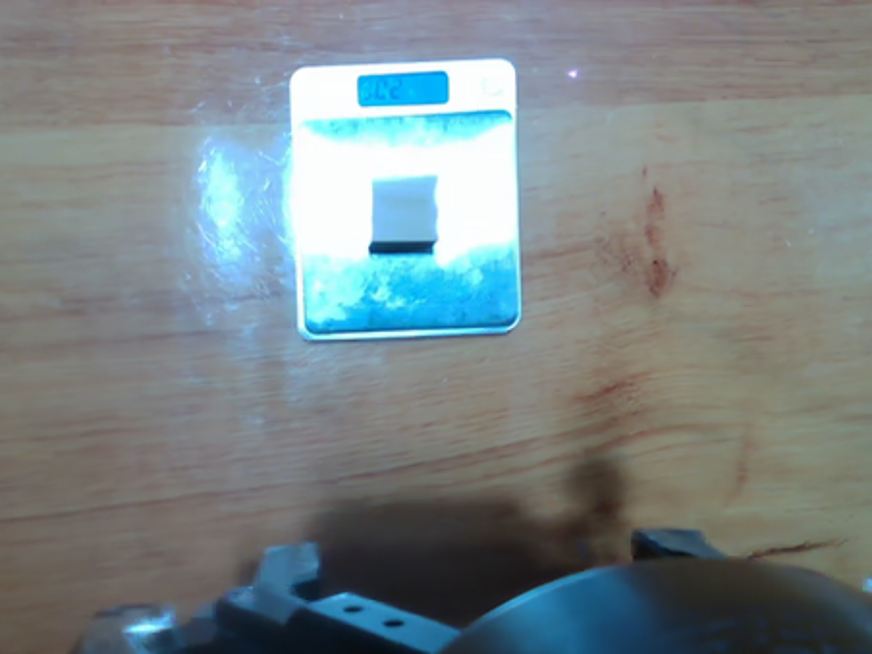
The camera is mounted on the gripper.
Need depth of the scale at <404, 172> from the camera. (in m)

0.410 metres

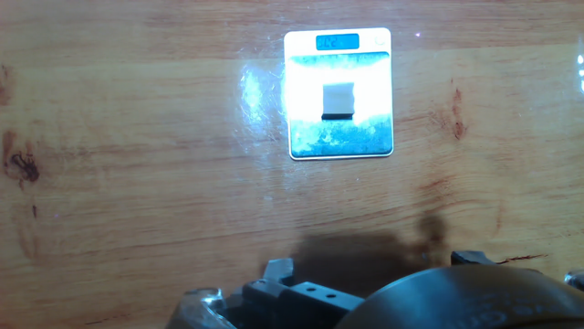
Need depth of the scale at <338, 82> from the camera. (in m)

0.408 metres

